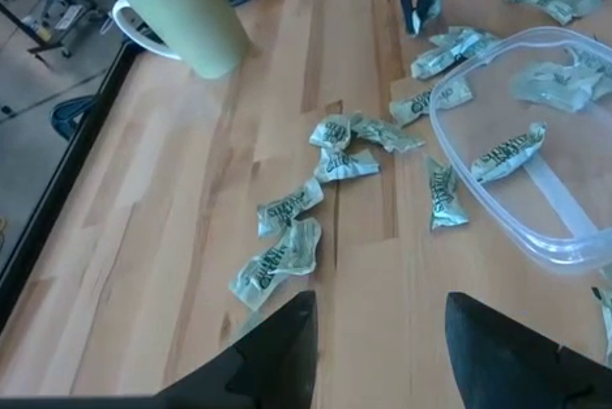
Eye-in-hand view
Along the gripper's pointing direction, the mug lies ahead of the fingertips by 0.39 m.
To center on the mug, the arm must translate left.
